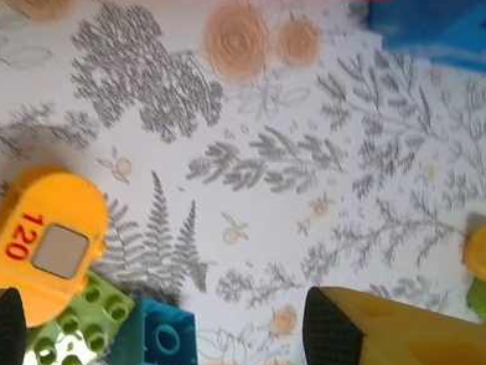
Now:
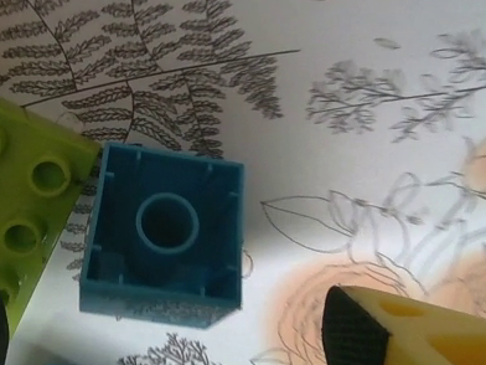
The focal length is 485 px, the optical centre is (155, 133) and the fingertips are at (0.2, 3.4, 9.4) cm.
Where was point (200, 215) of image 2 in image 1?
[179, 336]
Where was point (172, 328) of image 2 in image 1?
out of view
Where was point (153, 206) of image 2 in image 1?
[161, 331]
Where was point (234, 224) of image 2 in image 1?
[192, 341]
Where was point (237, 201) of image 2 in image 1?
[193, 331]
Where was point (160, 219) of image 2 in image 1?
[164, 337]
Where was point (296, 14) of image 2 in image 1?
[219, 247]
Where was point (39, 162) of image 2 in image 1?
[116, 306]
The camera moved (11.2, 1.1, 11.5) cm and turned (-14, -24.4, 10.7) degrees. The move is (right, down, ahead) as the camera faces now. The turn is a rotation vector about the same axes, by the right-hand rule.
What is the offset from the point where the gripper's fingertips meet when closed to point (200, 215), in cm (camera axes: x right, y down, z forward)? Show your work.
In image 1: (179, 336)
Lens distortion: small
With the camera's turn undone = (179, 336) rotated by (14, 24.4, -10.7) degrees = (425, 195)
Disparity in x = 425 - 200 = 225 px
Pixels from centre = 425 - 155 = 270 px
Depth = (focal length * move right - pixels from centre * move ahead) / disparity = (485 * 11.2 - 270 * 11.5) / 225 = (5432 - 3105) / 225 = 2327 / 225 = 10.3 cm
Right of the camera = (x - centre x) * depth / focal length = (200 - 155) * 10.3 / 485 = 1.0 cm
Down from the camera = (y - centre y) * depth / focal length = (215 - 133) * 10.3 / 485 = 1.7 cm
Offset = (right, down, depth) - fingertips = (1.0, 1.7, 10.3) - (0.2, 3.4, 9.4) = (0.8, -1.7, 0.9) cm
Between the fingers? no
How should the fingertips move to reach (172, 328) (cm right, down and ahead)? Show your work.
In image 1: out of view, so can't triangulate
Estimated depth: about 12.9 cm
Right of the camera = (x - centre x) * depth / focal length = (172 - 155) * 12.9 / 485 = 0.5 cm
Down from the camera = (y - centre y) * depth / focal length = (328 - 133) * 12.9 / 485 = 5.2 cm
Offset = (right, down, depth) - fingertips = (0.5, 5.2, 12.9) - (0.2, 3.4, 9.4) = (0.3, 1.8, 3.5) cm
Between the fingers? no
